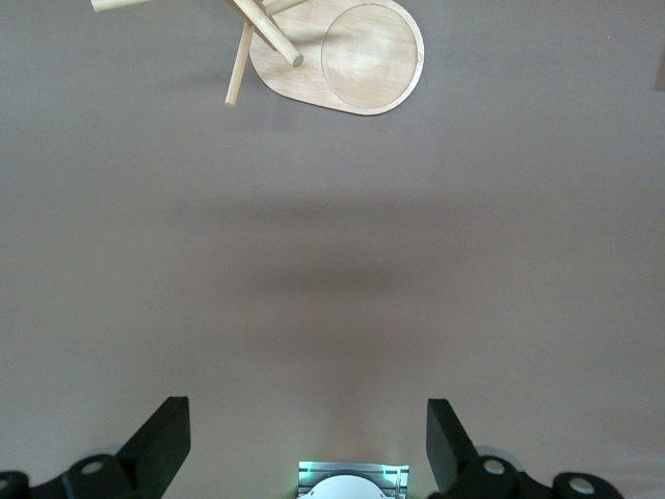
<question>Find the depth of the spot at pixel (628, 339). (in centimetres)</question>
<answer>about 61.4 cm</answer>
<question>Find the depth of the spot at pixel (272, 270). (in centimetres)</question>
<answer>about 58.9 cm</answer>
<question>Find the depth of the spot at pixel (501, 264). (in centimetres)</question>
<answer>about 57.9 cm</answer>
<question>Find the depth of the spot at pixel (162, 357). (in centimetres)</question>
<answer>about 64.1 cm</answer>
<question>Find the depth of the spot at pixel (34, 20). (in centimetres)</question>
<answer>about 49.0 cm</answer>
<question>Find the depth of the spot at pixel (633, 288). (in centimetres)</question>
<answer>about 58.7 cm</answer>
